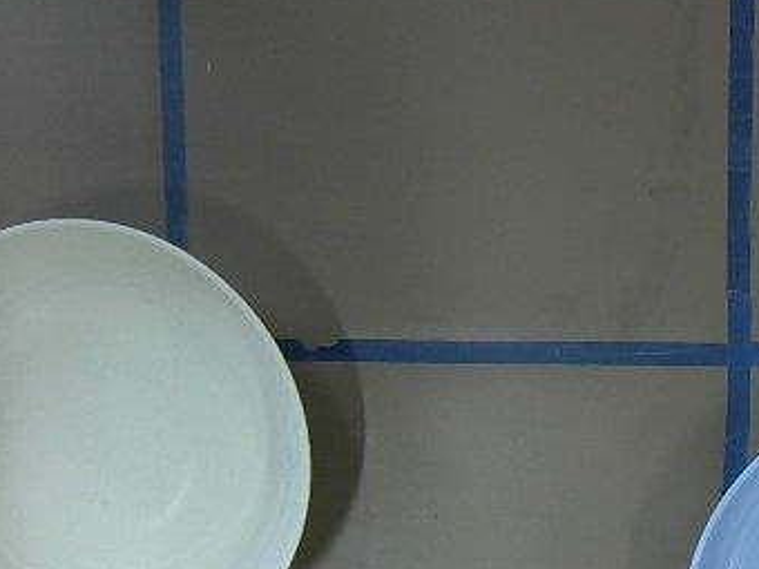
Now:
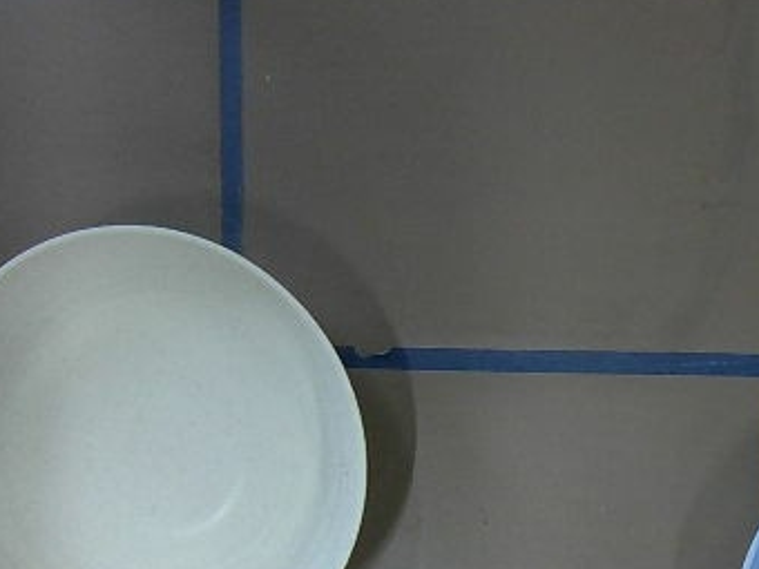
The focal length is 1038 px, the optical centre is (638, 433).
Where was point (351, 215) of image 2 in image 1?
[295, 206]
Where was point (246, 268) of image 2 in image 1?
[189, 264]
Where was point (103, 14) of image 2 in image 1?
[45, 7]
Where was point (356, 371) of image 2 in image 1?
[302, 366]
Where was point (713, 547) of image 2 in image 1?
[666, 540]
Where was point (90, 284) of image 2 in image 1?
[35, 280]
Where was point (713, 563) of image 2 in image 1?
[666, 556]
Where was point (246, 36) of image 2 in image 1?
[187, 27]
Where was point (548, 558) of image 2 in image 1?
[499, 553]
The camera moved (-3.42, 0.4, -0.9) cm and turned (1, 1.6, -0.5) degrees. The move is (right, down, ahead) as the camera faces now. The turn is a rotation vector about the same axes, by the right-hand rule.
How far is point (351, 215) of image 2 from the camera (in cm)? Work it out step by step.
Match in image 1: (295, 206)
Lens distortion: small
With the camera's turn undone = (295, 206) rotated by (-1, -1.6, 0.5) degrees = (266, 220)
Shift in x = 266 - 351 = -85 px
Pixels from centre = 266 - 638 = -372 px
Depth = (focal length * move right - pixels from centre * move ahead) / shift = (1038 * (-3.42) - (-372) * (-0.9)) / (-85) = (-3549.96 - 334.8) / (-85) = -3884.76 / (-85) = 45.7 cm
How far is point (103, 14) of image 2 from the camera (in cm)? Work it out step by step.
Match in image 1: (45, 7)
Lens distortion: small
With the camera's turn undone = (45, 7) rotated by (-1, -1.6, 0.5) degrees = (14, 16)
Shift in x = 14 - 103 = -89 px
Pixels from centre = 14 - 638 = -624 px
Depth = (focal length * move right - pixels from centre * move ahead) / shift = (1038 * (-3.42) - (-624) * (-0.9)) / (-89) = (-3549.96 - 561.6) / (-89) = -4111.56 / (-89) = 46.2 cm
